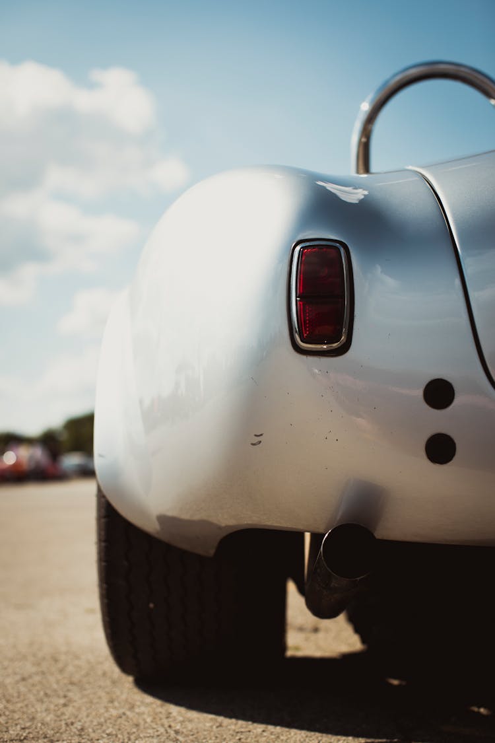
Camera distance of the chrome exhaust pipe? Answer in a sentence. By my estimate, the chrome exhaust pipe is 1.26 metres from the camera.
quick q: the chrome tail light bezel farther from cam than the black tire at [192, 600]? No.
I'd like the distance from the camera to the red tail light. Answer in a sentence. The distance from the camera to the red tail light is 1.24 metres.
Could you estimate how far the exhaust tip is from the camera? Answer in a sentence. The distance from the camera to the exhaust tip is 1.26 metres.
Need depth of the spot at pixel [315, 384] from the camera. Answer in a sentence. The distance between the lens and the spot at pixel [315, 384] is 1.23 metres.
